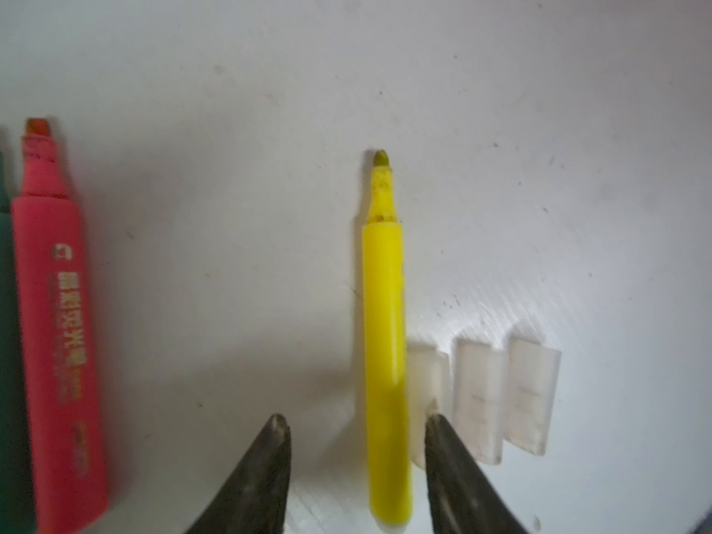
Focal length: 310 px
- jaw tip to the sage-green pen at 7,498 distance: 4 inches
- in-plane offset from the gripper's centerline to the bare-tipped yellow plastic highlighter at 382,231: Right: 0 inches, up: 2 inches
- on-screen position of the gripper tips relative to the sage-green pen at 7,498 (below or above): Above
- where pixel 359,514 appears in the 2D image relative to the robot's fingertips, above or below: Below
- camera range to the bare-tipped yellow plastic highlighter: 4 inches
